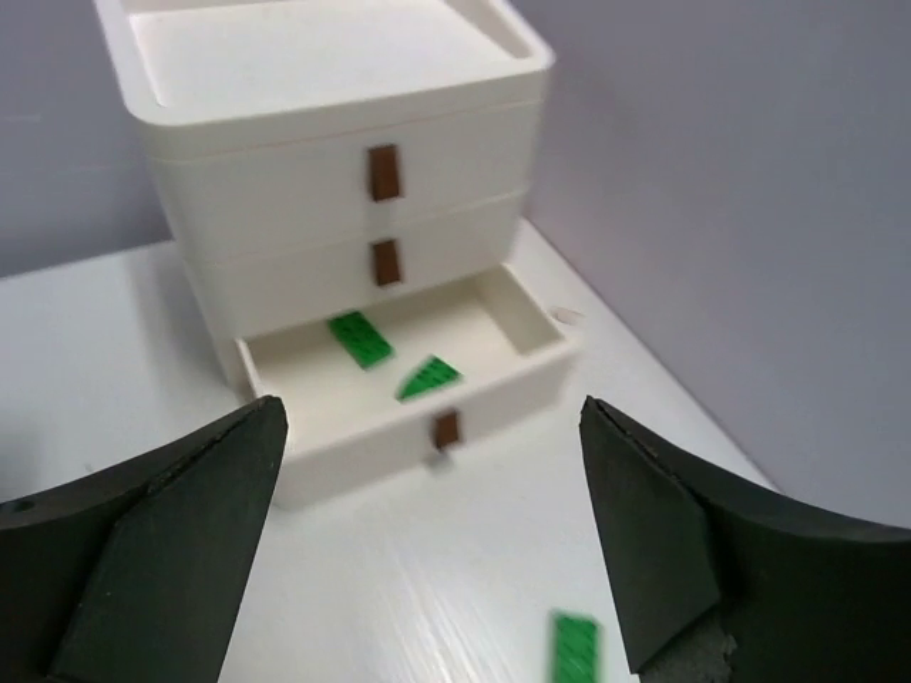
To carry the green lego at pixel (349, 327) over to the block at pixel (577, 643), should the arm head toward the right side of the frame?
Answer: Yes
If the green lego at pixel (349, 327) is towed to the left on screen, is it being pulled toward the block at pixel (577, 643)?
Answer: No
